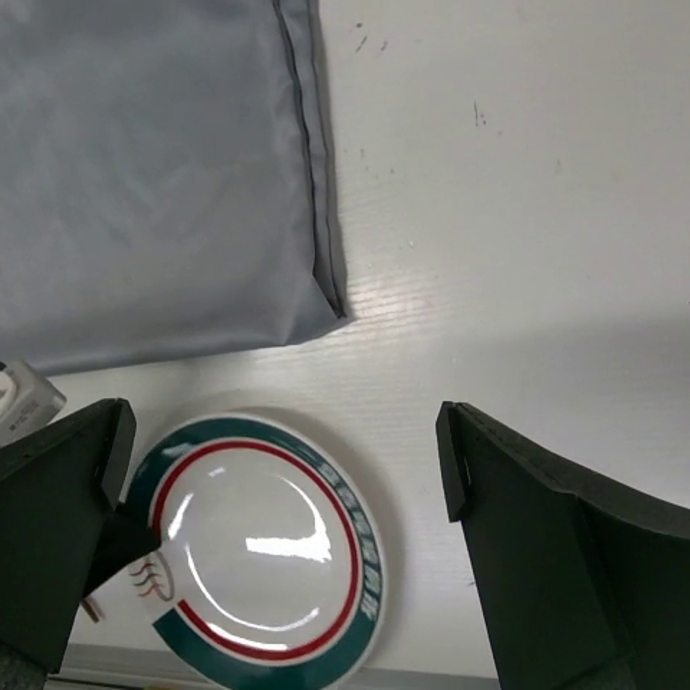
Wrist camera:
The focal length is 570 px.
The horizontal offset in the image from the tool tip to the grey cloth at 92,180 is 15.7cm to the left.
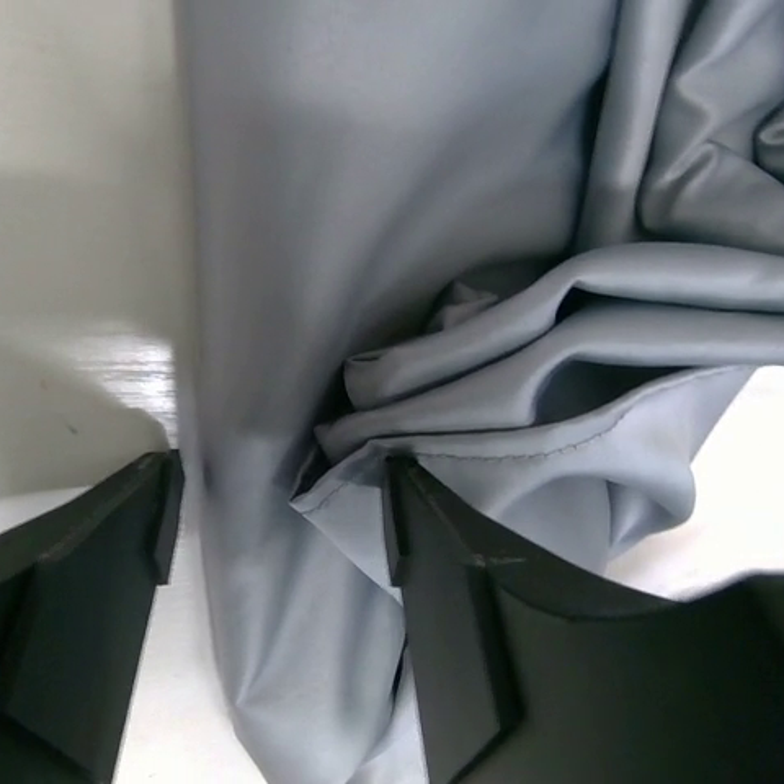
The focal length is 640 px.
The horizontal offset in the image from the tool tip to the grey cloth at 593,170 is 7.8cm to the right.
